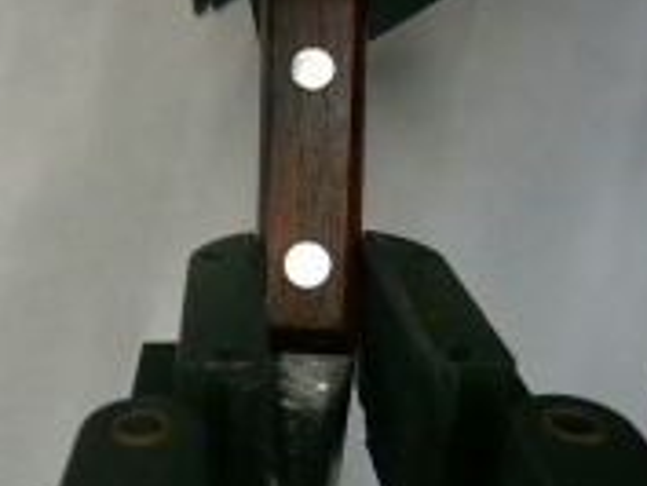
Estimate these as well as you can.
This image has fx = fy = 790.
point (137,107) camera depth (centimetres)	14.7
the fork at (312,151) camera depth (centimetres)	8.9
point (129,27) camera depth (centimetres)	14.9
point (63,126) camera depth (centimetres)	14.3
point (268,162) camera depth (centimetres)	8.9
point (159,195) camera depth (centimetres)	14.6
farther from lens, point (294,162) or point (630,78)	point (630,78)
